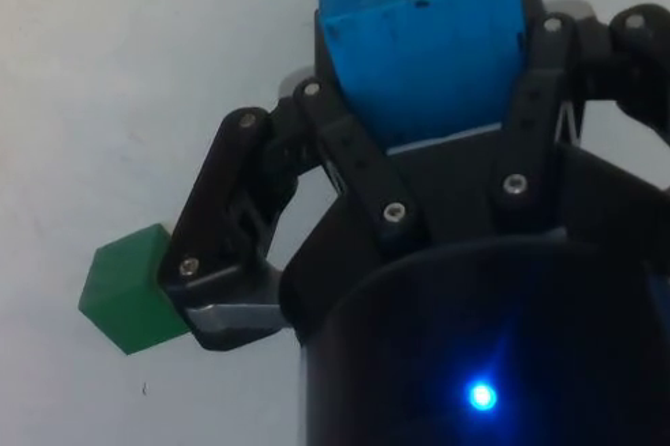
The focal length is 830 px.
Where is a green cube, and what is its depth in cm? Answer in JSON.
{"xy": [131, 298], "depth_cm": 48.2}
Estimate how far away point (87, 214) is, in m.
0.510
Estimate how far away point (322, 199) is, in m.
0.499
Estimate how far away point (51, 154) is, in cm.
48.3
